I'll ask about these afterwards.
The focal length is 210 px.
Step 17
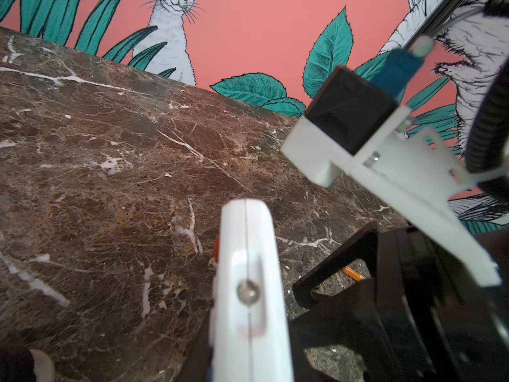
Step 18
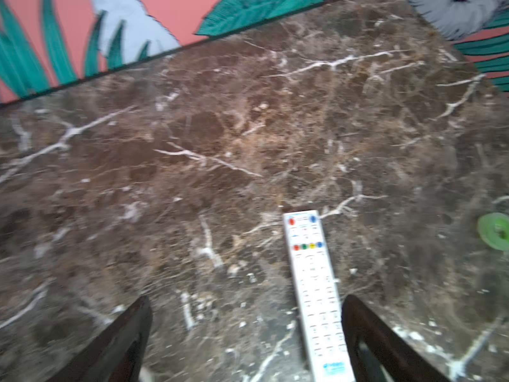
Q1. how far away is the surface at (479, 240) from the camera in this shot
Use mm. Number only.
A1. 335

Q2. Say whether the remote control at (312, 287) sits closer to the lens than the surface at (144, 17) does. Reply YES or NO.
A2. YES

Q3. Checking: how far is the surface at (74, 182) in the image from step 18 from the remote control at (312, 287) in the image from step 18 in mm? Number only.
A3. 355

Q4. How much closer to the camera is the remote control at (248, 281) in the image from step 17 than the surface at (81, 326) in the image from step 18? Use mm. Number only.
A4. 179

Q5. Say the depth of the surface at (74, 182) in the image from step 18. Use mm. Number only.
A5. 297

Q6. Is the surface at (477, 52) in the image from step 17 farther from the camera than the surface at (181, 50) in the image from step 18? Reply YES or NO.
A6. YES

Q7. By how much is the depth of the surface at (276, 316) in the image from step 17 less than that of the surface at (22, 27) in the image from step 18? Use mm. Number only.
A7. 221

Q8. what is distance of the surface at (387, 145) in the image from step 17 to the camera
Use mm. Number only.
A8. 94

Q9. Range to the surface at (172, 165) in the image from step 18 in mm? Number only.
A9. 321

